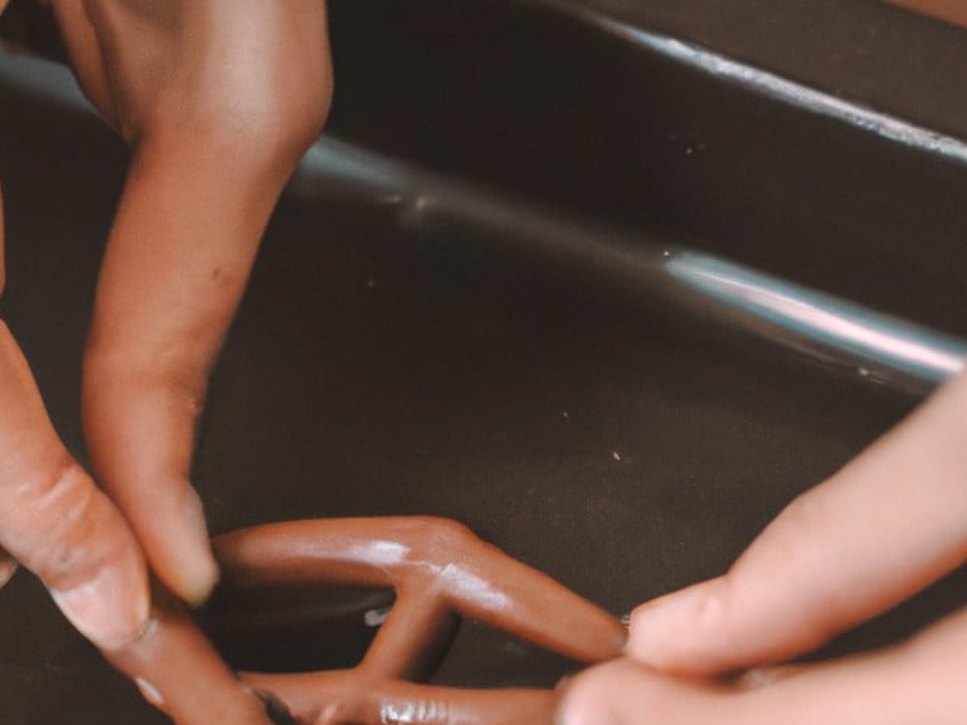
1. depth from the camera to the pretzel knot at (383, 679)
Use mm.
358
